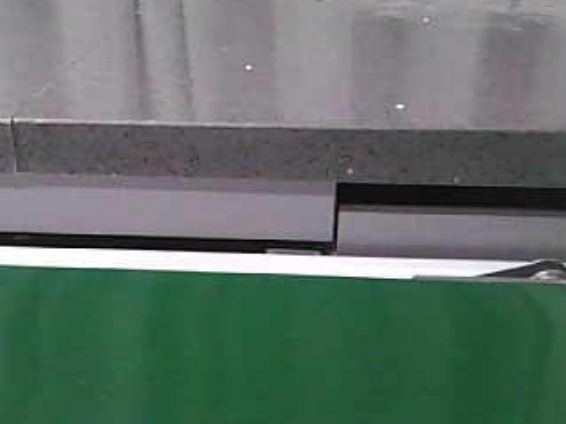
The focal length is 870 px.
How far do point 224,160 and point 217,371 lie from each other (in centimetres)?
25.3

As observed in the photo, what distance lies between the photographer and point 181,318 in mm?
386

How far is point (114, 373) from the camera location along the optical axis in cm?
34.3

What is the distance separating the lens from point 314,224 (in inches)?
24.03

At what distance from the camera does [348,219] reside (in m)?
0.613

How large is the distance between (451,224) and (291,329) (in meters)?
0.259

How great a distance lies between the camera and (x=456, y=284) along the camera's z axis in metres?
0.423

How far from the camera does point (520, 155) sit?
0.572 meters

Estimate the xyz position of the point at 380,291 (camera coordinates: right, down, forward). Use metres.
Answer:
(0.046, 0.038, 0.414)

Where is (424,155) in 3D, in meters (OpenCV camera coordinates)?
(0.090, -0.036, 0.574)

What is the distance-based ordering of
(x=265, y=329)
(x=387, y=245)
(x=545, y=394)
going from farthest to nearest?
1. (x=387, y=245)
2. (x=265, y=329)
3. (x=545, y=394)

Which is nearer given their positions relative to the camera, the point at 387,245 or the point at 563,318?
the point at 563,318

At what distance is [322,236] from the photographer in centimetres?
61.5

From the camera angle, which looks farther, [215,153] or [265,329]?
[215,153]

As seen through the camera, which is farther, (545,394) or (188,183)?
(188,183)

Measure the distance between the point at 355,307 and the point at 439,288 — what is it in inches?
1.80

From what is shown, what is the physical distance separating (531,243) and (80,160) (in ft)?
1.022

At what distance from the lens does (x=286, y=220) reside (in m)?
0.610

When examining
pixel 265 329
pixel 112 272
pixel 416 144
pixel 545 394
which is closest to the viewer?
pixel 545 394

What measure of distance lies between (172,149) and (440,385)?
11.51 inches

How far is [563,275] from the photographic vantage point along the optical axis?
1.431 feet

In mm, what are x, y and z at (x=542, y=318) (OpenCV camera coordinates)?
(113, 47, 396)

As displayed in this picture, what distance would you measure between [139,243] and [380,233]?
0.559ft
